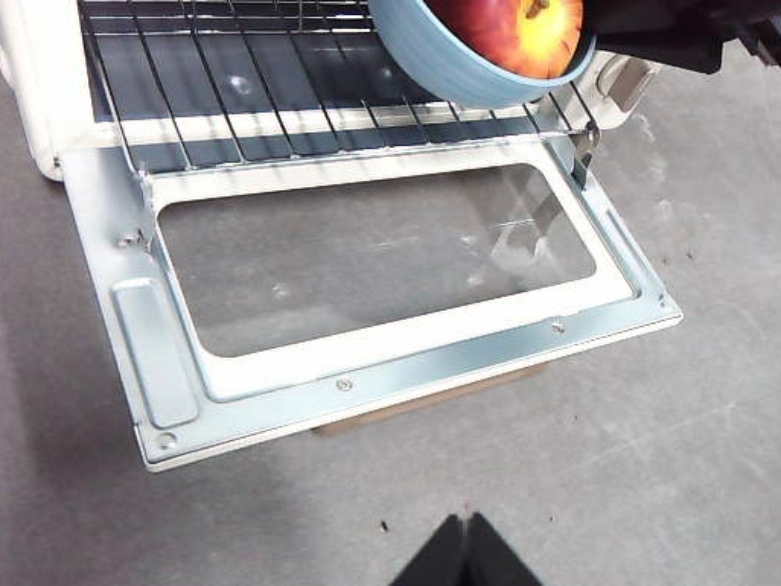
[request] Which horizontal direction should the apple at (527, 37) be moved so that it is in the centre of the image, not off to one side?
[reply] Left
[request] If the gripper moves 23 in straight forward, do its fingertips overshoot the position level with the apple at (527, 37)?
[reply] Yes
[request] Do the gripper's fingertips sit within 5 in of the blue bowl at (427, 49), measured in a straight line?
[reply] No
